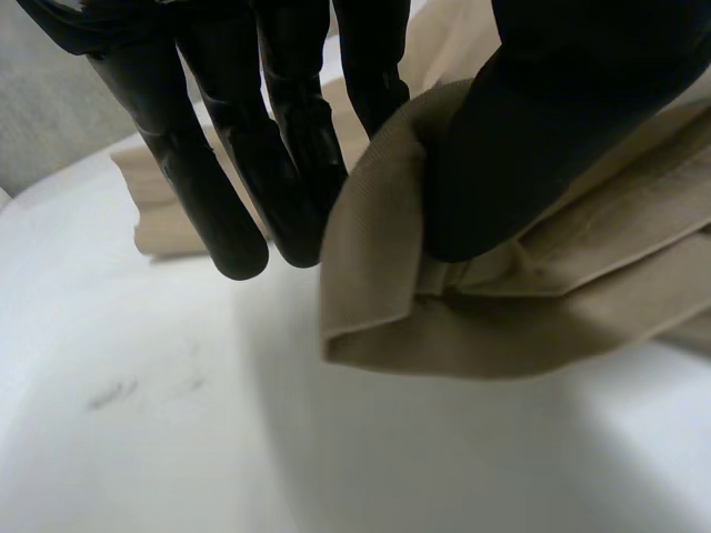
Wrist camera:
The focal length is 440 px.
Is it the case that the white table near (166, 444) lies farther from the camera than the point at (84, 408)? Nope
Is it the case that the point at (237, 295) lies farther from the camera than the point at (107, 123)? Nope
Is it the case that the point at (557, 485) lies farther from the camera than the point at (63, 97)? Nope
